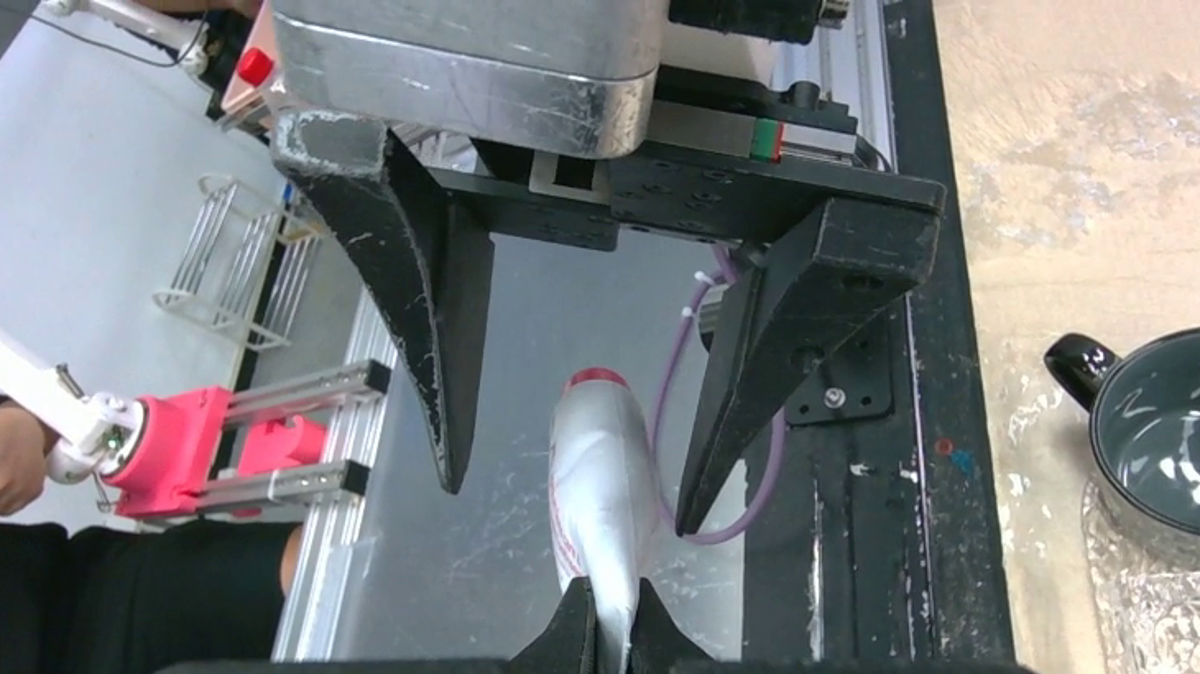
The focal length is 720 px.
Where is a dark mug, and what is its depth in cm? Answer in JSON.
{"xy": [1195, 403], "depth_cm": 34.4}
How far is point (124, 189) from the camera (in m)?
2.370
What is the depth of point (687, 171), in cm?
12.9
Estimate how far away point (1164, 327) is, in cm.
38.4
